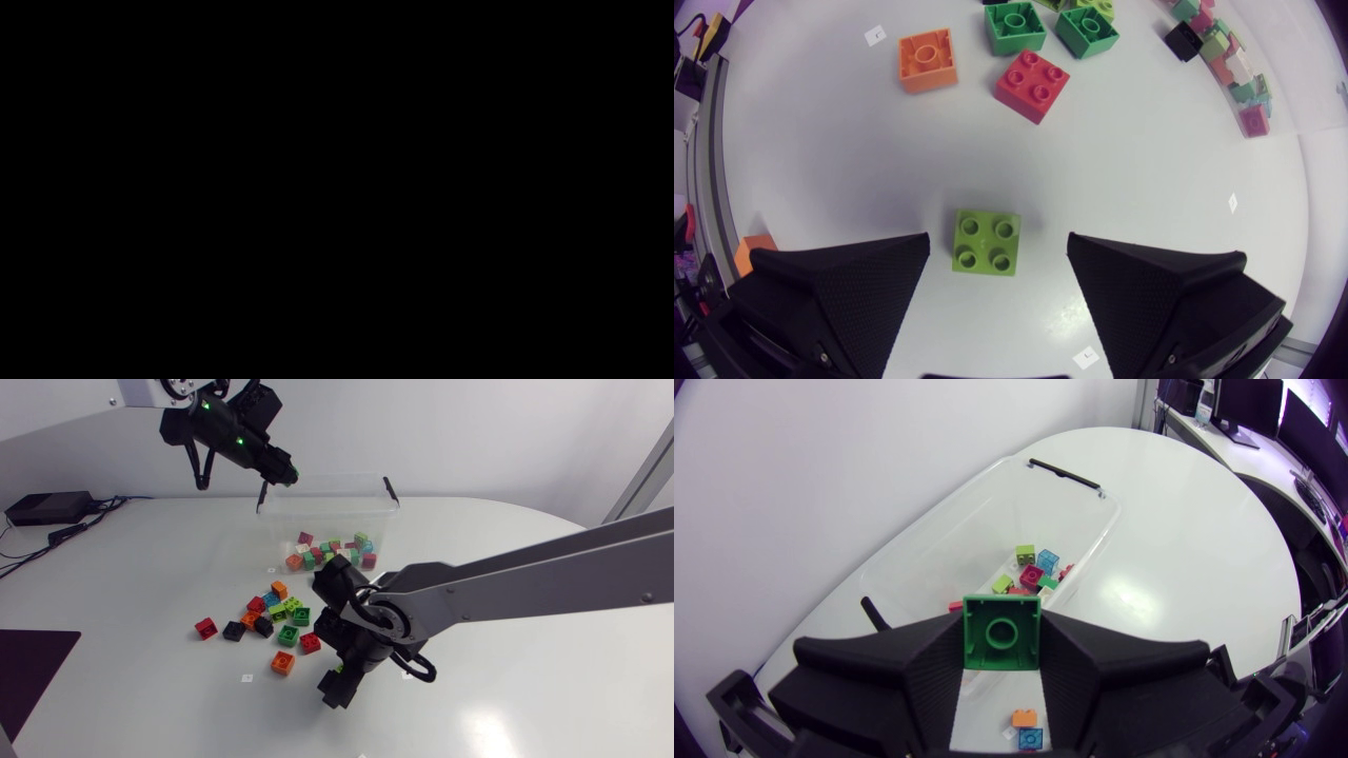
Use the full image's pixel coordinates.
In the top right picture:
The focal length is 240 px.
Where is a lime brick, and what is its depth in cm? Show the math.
Pixel: (987, 241)
Opposite edges: (954, 240), (1018, 245)
Apparent size = sqrt((1018 - 954)**2 + (245 - 240)**2) = 64 px
True size ~ 3.1 cm
Depth = focal length * true size / apparent size = 240 * 3.1 / 64 = 11.6 cm
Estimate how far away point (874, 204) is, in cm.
12.8
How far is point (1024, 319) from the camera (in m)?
0.126
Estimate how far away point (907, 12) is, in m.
0.145
